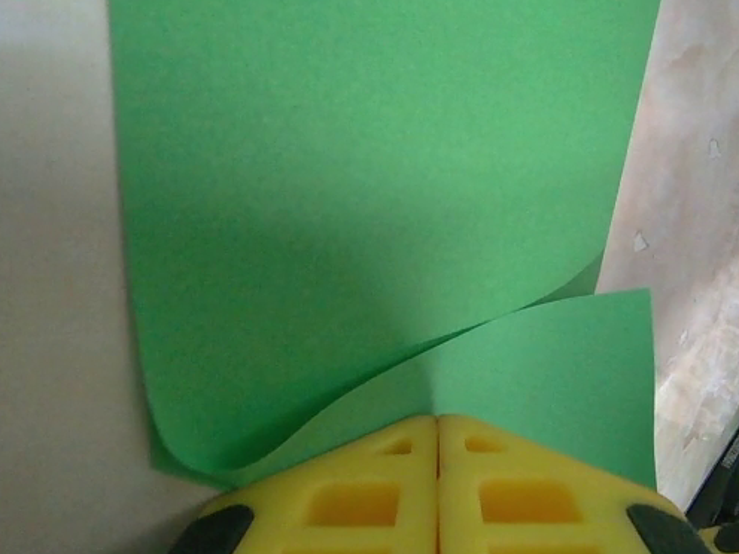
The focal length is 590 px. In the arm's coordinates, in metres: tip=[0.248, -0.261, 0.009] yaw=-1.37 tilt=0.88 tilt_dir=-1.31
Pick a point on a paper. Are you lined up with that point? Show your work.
Paper: at (380, 64)
Going straight down, the gripper lands at: (422, 434)
Gap right in the picture: about -0.005 m
Gap up in the picture: about 0.058 m
Picture right, in the arm's axes = (cos(yaw), sin(yaw)) = (cos(-1.37), sin(-1.37)) = (0.199, -0.980)
Picture up, in the arm's axes = (-sin(yaw), cos(yaw)) = (0.980, 0.199)
Move = gap right * picture right + gap up * picture up = -0.005 * (0.199, -0.980) + 0.058 * (0.980, 0.199) = (0.056, 0.016) m
Goal = tip + move = (0.248, -0.261) + (0.056, 0.016) = (0.304, -0.245) m
Length of the move = sqrt(0.056^2 + 0.016^2) = 0.058 m
Lined up (within 0.02 m)? 0.058 >= 0.02, so no
